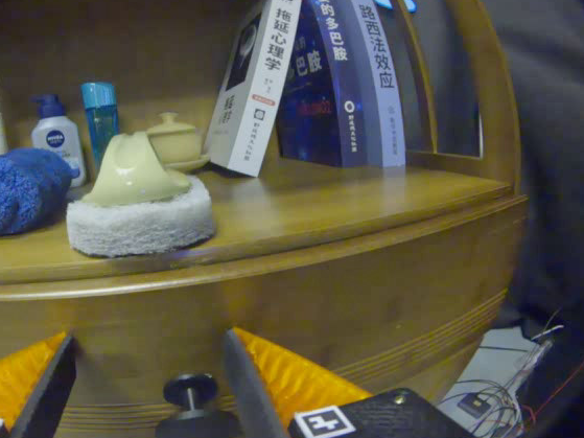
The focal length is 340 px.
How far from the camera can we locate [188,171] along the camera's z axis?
1.285ft

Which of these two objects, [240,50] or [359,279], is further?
[240,50]

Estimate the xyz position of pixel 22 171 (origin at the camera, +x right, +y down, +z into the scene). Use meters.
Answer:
(-0.160, -0.034, 0.158)

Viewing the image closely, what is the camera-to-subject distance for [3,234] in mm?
156

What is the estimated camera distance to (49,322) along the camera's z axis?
0.369 ft

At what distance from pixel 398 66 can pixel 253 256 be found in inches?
11.70

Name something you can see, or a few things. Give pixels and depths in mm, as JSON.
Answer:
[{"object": "drawer knob", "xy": [192, 391], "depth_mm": 137}, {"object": "bench", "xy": [354, 206], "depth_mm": 211}]

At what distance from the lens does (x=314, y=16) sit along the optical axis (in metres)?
0.32

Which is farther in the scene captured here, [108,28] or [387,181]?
[108,28]

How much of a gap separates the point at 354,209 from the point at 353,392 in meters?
0.13

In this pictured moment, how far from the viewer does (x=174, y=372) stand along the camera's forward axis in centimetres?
14.0

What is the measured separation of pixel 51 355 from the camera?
0.10 m

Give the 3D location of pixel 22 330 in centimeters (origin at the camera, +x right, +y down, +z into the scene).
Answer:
(-11.1, 6.0, 10.8)

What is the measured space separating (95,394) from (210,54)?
1.640ft

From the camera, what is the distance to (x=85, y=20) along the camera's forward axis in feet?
1.16

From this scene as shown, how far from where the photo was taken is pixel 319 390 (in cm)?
10.2

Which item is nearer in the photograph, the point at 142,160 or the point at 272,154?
the point at 142,160

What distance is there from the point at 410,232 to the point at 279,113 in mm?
345
